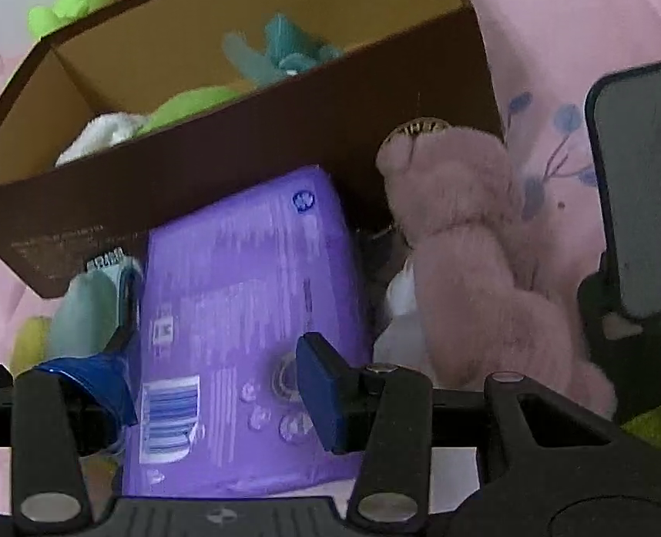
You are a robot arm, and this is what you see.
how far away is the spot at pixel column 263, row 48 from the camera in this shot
~17.5 inches
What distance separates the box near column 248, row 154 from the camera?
~10.4 inches
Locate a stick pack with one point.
I can't spot any stick pack.
